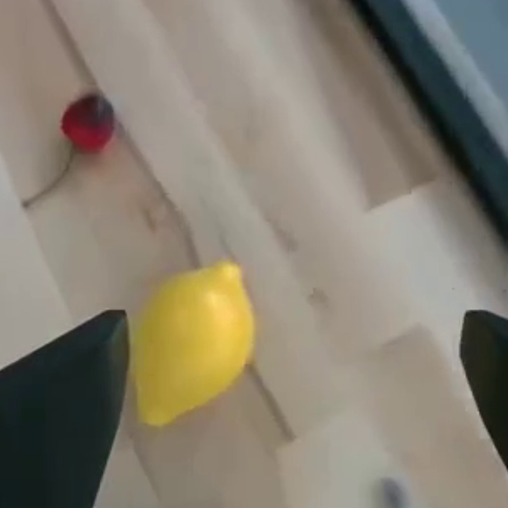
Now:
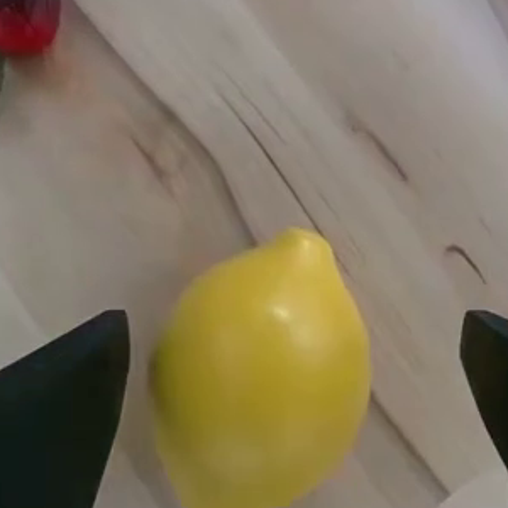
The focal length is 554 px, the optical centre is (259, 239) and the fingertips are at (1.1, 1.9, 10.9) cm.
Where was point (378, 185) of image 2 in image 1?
[276, 250]
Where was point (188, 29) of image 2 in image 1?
[183, 151]
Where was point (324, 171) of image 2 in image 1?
[246, 237]
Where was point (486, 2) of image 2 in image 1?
[350, 163]
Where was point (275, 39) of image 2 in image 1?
[230, 165]
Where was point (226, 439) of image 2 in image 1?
[172, 364]
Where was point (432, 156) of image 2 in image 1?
[310, 239]
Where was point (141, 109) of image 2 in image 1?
[149, 189]
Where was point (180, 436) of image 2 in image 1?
[148, 359]
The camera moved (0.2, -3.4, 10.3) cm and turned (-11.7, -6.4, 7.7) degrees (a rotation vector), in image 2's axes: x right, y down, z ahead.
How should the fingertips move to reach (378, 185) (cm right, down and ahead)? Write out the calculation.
Match in image 1: (276, 250)
Lens distortion: small
Corrected for the turn = (276, 250) rotated by (11.7, 6.4, -7.7) degrees = (333, 129)
Disparity in y = 129 − 185 = -56 px
Pixels from centre = 129 − 239 = -110 px
Depth = (focal length × move down − pixels from centre × move ahead) ÷ disparity = (554 × (-3.4) − (-110) × 10.3) ÷ (-56) = (-1883.6 − (-1133)) ÷ (-56) = -750.6 ÷ (-56) = 13.4 cm
Right of the camera = (x − centre x) × depth ÷ focal length = (378 − 259) × 13.4 ÷ 554 = 2.9 cm
Down from the camera = (y − centre y) × depth ÷ focal length = (185 − 239) × 13.4 ÷ 554 = -1.3 cm
Offset = (right, down, depth) − fingertips = (2.9, -1.3, 13.4) − (1.1, 1.9, 10.9) = (1.8, -3.2, 2.5) cm
Is that point where the fingertips would close? no
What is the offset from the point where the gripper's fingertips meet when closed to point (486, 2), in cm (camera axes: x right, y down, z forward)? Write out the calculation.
Match in image 1: (350, 163)
Lens distortion: small
Corrected for the turn = (350, 163) rotated by (11.7, 6.4, -7.7) degrees = (402, 22)
Disparity in x = 402 − 486 = -84 px
Pixels from centre = 402 − 259 = 143 px
Depth = (focal length × move right − pixels from centre × move ahead) ÷ disparity = (554 × 0.2 − 143 × 10.3) ÷ (-84) = (110.8 − 1472.9) ÷ (-84) = -1362.1 ÷ (-84) = 16.2 cm
Right of the camera = (x − centre x) × depth ÷ focal length = (486 − 259) × 16.2 ÷ 554 = 6.6 cm
Down from the camera = (y − centre y) × depth ÷ focal length = (2 − 239) × 16.2 ÷ 554 = -6.9 cm
Offset = (right, down, depth) − fingertips = (6.6, -6.9, 16.2) − (1.1, 1.9, 10.9) = (5.5, -8.8, 5.3) cm
Is that point where the fingertips would close? no
